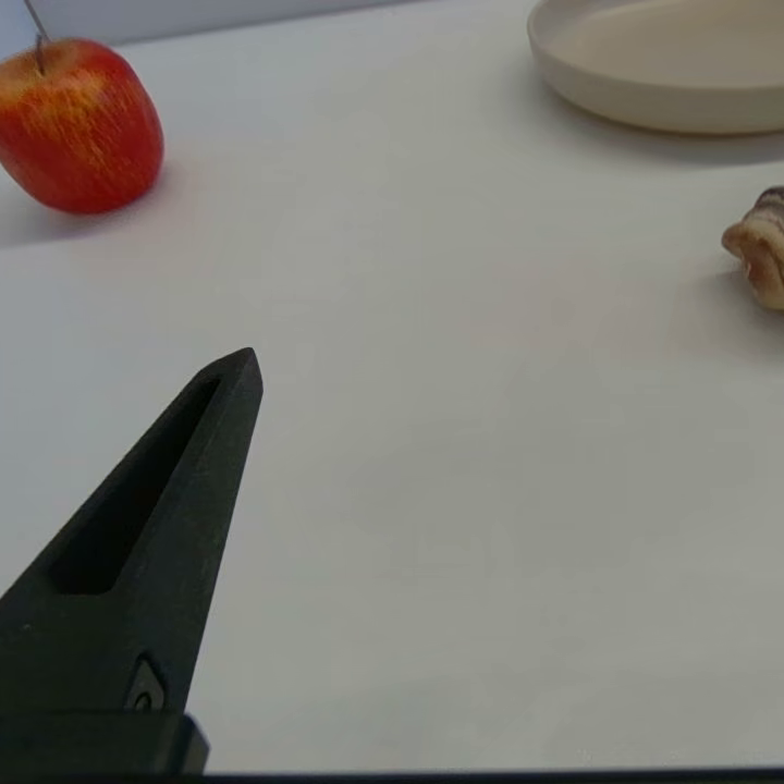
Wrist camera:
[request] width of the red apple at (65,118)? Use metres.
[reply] It's about 0.075 m across.
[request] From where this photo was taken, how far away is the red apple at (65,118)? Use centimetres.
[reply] Close to 32.0 cm.
